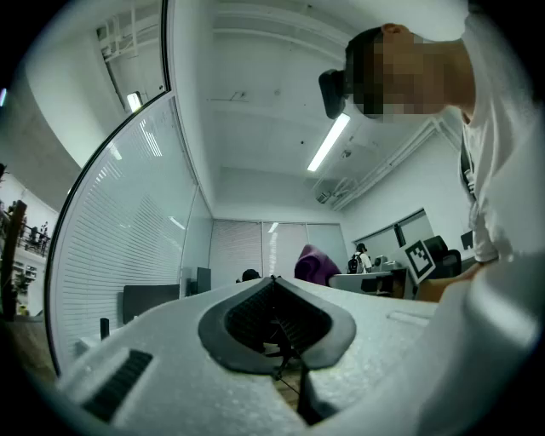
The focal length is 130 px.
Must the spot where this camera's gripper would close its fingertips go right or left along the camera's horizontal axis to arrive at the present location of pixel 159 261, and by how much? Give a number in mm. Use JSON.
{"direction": "left", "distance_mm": 1004}

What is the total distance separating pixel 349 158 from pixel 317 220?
200.8cm

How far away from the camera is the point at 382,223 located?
9.260ft

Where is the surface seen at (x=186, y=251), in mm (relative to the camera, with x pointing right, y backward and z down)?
(-1160, -1512, 482)

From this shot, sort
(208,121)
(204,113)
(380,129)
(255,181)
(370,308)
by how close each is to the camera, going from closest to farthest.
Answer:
1. (370,308)
2. (204,113)
3. (208,121)
4. (380,129)
5. (255,181)

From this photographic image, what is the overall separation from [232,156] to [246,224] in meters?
1.797

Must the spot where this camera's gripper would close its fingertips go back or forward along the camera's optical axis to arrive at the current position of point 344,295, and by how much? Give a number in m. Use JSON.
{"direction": "back", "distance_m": 0.048}

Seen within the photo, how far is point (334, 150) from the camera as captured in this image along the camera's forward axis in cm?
270.1

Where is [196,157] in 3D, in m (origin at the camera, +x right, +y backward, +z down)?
(-1.061, -1.537, -0.804)

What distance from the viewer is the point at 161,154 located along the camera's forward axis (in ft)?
2.731

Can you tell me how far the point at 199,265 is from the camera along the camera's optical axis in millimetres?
2027

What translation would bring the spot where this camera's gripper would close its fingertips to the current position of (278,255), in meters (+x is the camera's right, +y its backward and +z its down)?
(0.135, -2.982, 0.936)

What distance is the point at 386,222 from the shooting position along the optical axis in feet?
8.947

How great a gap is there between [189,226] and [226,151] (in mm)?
2167

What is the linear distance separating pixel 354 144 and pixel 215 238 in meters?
4.079

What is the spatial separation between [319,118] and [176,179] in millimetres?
2791

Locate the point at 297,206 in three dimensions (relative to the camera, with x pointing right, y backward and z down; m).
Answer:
(0.731, -3.781, -0.284)

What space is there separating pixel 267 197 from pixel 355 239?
3.019 meters

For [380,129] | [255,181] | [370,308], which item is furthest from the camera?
[255,181]

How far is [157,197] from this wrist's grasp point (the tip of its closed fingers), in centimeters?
126.4

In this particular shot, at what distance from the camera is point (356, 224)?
3.691 metres

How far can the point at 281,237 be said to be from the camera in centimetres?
331.5

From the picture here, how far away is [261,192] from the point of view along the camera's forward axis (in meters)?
3.608

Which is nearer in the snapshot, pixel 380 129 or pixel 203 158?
pixel 203 158

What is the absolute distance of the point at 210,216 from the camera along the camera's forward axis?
2.813 m

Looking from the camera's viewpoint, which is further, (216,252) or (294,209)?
(294,209)

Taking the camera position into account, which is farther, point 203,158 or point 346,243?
point 346,243
